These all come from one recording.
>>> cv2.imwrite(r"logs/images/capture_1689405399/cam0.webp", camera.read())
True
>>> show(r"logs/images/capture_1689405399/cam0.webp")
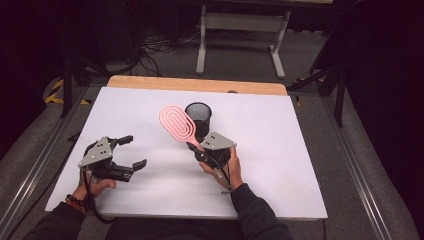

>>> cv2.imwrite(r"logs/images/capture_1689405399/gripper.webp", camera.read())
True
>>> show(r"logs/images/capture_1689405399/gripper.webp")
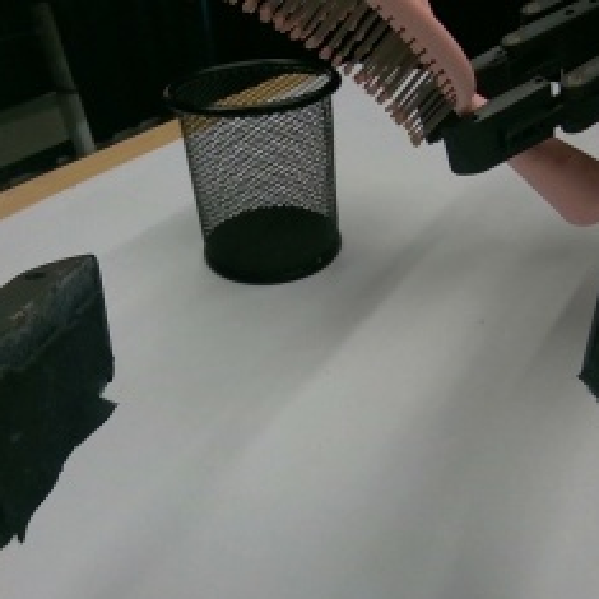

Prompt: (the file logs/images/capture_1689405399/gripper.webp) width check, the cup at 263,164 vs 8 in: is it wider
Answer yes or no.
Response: No

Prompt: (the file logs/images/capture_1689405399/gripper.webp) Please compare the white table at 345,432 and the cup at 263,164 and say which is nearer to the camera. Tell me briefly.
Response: the white table

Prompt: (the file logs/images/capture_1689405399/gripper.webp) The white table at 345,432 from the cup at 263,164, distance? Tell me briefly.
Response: Straight line: 5.3 in.

